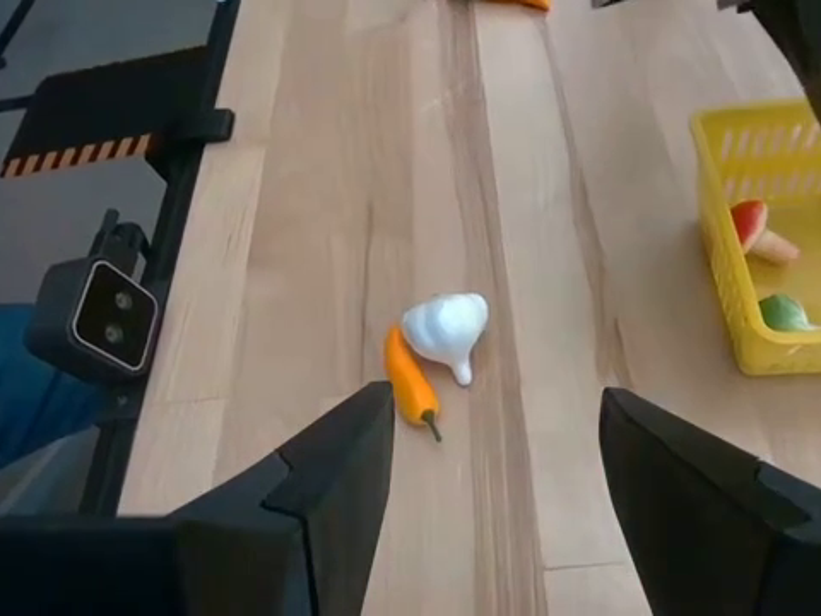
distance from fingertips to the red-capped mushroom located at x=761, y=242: 0.190 meters.
